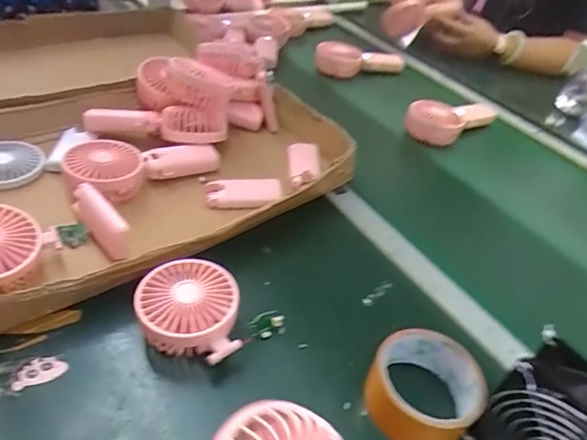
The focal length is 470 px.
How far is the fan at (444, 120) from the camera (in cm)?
78.8
